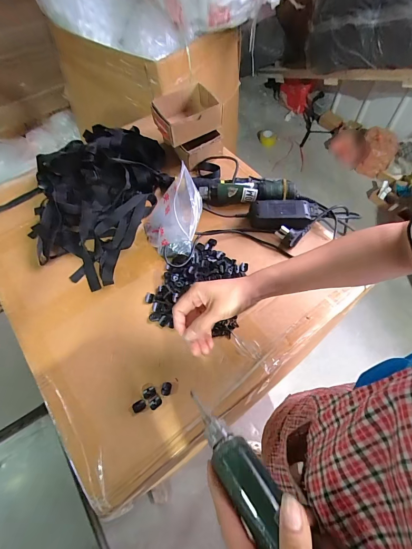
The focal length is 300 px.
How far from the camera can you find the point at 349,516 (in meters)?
0.231

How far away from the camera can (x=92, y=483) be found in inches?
16.05

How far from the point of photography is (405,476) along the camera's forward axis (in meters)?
0.189

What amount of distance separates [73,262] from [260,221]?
0.383 meters

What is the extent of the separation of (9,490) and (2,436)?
0.089 m

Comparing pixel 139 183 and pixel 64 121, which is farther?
pixel 64 121

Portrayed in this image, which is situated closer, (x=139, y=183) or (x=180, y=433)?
(x=180, y=433)

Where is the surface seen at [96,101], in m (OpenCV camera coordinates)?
(-0.458, -0.722, 1.239)

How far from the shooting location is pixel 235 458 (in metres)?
0.275

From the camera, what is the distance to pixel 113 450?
0.425 metres

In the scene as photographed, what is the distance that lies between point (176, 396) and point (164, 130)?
0.547 metres

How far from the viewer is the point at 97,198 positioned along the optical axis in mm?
631

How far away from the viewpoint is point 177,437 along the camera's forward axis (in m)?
0.426

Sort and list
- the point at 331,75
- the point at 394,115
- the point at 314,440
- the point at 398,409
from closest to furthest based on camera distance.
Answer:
the point at 398,409 < the point at 314,440 < the point at 331,75 < the point at 394,115

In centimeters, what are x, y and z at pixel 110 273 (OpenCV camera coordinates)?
(-18.2, -0.2, 56.6)

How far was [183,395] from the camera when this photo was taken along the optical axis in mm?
456

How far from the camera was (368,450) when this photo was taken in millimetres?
226

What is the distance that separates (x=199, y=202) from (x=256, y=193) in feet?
0.658

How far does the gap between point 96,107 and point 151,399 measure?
49.90 inches

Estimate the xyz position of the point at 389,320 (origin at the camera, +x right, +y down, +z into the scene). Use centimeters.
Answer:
(89.4, 22.5, 144.5)

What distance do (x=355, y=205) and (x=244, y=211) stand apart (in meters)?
1.377

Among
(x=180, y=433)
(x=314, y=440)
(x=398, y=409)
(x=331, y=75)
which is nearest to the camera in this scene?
(x=398, y=409)

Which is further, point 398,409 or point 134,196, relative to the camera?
point 134,196
